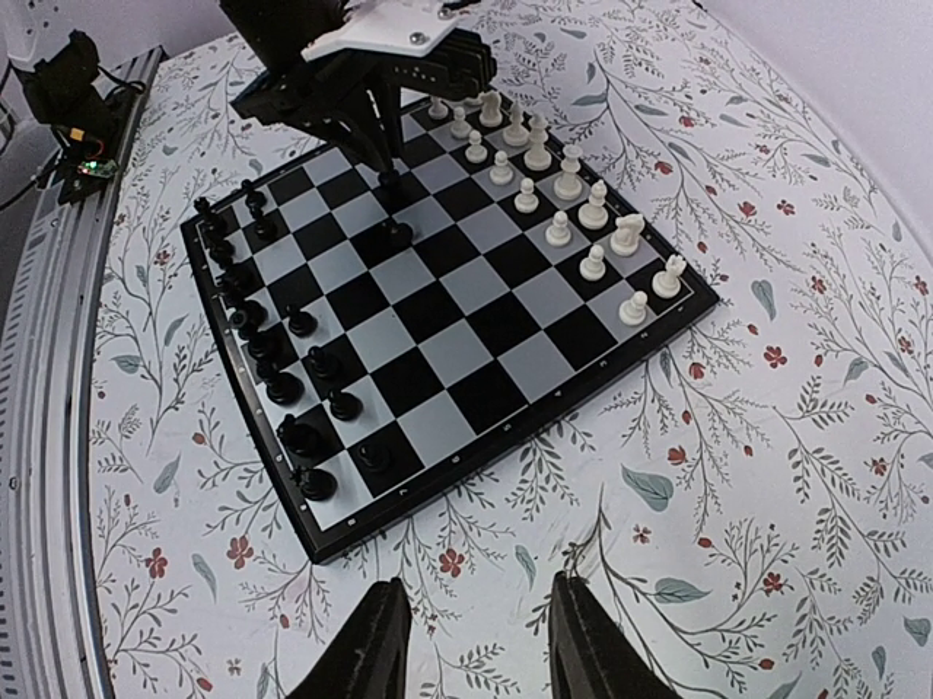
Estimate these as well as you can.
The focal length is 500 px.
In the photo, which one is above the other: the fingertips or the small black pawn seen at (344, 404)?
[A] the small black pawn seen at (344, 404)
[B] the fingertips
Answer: [A] the small black pawn seen at (344, 404)
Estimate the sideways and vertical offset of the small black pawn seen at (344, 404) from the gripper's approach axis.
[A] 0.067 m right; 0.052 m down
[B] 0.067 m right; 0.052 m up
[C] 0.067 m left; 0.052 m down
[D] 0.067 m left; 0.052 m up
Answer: [C] 0.067 m left; 0.052 m down
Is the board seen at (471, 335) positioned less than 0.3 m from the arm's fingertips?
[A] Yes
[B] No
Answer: [A] Yes
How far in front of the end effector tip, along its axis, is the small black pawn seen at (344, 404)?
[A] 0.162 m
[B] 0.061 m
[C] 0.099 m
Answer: [A] 0.162 m
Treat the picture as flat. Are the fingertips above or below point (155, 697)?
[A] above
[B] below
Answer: [A] above
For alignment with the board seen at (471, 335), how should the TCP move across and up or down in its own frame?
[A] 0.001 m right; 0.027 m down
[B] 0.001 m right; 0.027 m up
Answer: [A] 0.001 m right; 0.027 m down
